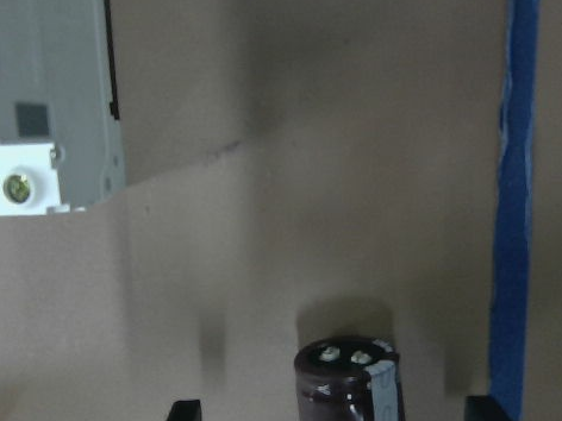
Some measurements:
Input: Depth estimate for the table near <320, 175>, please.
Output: 0.165 m, roughly.
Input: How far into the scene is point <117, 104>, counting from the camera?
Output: I'd estimate 0.163 m.
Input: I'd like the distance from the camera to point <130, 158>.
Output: That's 0.167 m.
